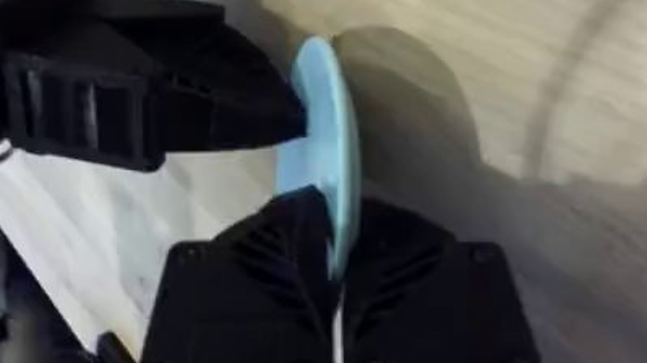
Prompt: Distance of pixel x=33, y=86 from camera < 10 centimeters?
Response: no

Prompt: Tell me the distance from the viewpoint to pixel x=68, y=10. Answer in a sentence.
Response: The depth is 22.8 centimeters.

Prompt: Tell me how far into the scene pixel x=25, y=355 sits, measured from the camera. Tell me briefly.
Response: 133.4 centimeters, roughly.

